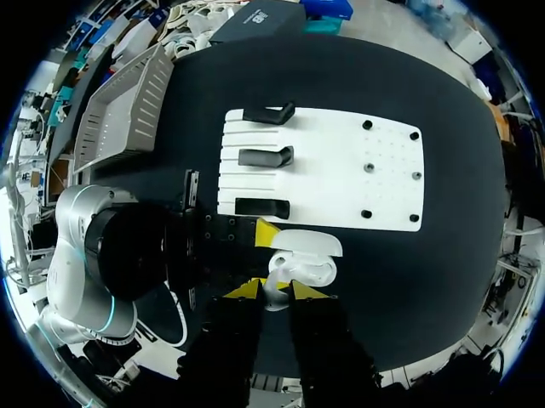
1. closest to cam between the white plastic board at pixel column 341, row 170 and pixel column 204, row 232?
Pixel column 204, row 232 is in front.
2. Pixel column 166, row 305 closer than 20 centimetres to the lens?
no
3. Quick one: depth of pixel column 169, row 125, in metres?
Somewhere near 0.255 metres.
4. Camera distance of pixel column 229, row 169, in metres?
Looks like 0.237 metres.
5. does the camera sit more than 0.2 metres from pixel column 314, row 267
no
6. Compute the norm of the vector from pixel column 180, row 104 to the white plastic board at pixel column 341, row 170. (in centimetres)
I'd say 29.6 centimetres.
